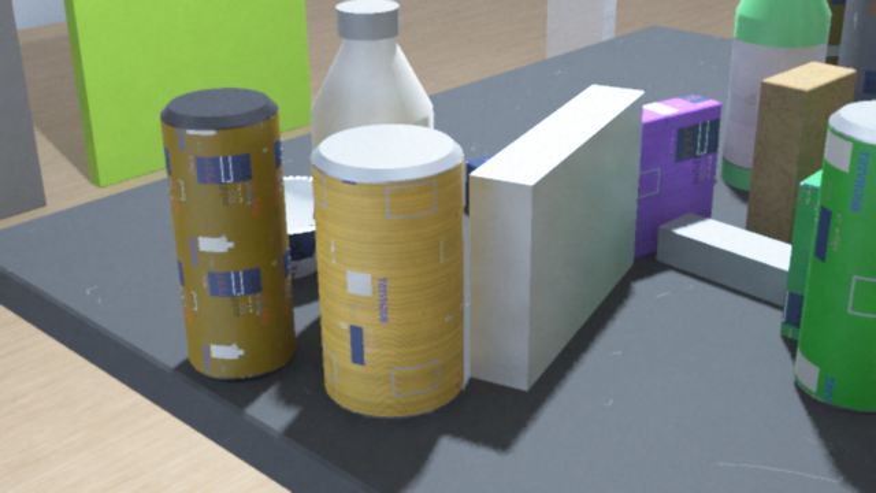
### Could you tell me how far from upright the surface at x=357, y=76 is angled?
28 degrees

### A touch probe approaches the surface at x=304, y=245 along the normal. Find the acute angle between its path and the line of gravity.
63 degrees

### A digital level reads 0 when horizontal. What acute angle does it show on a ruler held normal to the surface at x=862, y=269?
0 degrees

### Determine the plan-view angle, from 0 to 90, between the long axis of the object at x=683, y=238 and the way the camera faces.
43 degrees

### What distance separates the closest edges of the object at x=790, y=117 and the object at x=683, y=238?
30 mm

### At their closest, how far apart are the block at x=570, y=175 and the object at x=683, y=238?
15 mm

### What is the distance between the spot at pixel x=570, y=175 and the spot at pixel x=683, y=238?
141 mm

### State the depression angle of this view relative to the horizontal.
24 degrees

